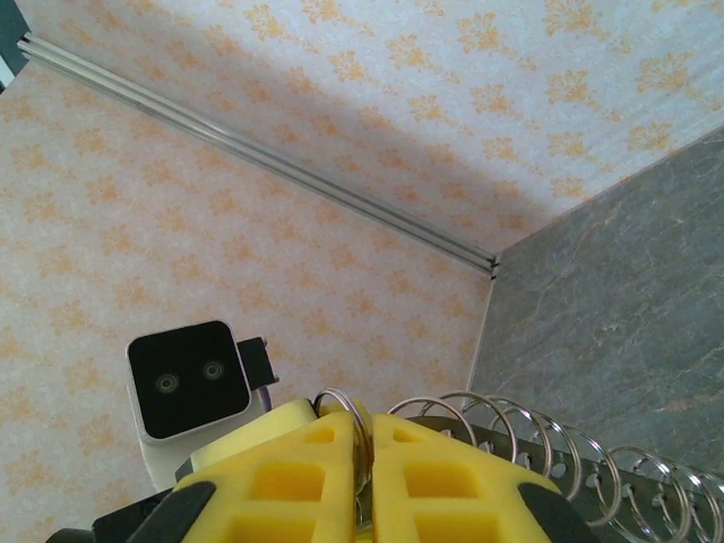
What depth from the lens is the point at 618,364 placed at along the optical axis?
0.483 metres

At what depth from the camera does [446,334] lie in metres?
0.877

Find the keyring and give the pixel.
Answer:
(338, 398)

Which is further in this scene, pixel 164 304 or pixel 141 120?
pixel 141 120

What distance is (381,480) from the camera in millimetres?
65

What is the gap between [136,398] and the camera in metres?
0.166

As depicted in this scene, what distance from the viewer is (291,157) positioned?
848 millimetres

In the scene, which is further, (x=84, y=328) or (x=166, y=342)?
(x=84, y=328)

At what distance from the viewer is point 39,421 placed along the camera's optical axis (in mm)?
639

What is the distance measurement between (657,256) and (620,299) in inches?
2.49

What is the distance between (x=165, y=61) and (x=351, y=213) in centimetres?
41.1

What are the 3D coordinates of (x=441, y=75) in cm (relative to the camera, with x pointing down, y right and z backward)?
(-24.7, 9.7, -56.6)

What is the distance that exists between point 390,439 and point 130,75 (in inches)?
35.37

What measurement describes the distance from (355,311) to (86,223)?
1.588ft

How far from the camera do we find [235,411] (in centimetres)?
17.9

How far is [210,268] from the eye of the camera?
774mm

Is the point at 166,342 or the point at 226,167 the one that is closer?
the point at 166,342

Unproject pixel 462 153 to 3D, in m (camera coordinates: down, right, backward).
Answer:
(-0.178, 0.148, -0.685)
